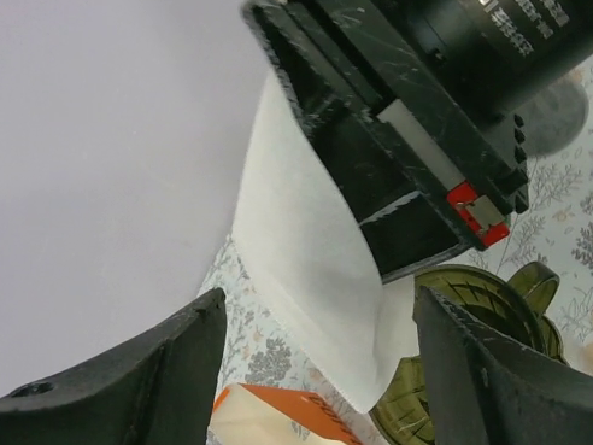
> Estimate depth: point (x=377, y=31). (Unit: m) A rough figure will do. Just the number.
0.12
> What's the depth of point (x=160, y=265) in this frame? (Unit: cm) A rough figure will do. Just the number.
71
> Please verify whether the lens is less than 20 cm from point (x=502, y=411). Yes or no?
Yes.
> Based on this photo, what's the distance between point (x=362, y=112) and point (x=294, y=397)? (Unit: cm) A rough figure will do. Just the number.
41
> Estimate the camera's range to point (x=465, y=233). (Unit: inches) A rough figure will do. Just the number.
5
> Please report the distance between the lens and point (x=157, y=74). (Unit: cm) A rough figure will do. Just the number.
62
